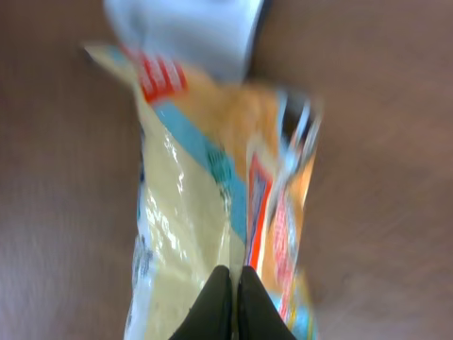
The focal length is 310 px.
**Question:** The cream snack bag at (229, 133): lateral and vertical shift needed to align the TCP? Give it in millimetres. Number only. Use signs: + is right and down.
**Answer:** (-2, -11)

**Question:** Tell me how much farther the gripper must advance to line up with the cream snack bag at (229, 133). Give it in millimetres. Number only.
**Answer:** 113

